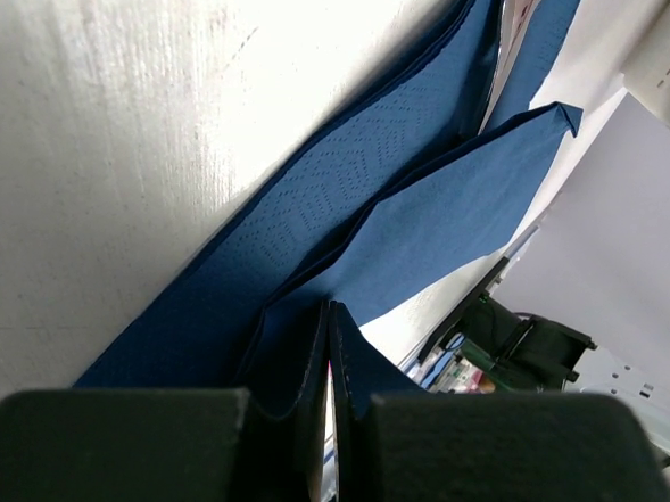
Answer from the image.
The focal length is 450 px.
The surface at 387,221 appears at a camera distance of 136 mm.
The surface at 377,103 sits 98 mm from the camera.
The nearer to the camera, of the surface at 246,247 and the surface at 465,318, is the surface at 246,247.
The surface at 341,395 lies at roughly 73 mm from the camera.
